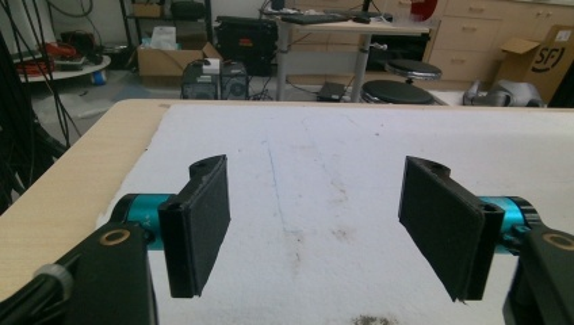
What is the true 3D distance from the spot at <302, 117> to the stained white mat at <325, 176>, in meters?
They're about 0.148 m apart.
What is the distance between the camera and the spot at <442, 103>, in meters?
Estimated at 2.547 m.
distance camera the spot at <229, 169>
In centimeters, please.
It's roughly 29.3 cm from the lens.
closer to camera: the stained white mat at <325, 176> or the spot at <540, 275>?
The spot at <540, 275> is the nearer one.
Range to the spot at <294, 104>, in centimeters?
Close to 47.0 cm.
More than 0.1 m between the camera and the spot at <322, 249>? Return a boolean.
true
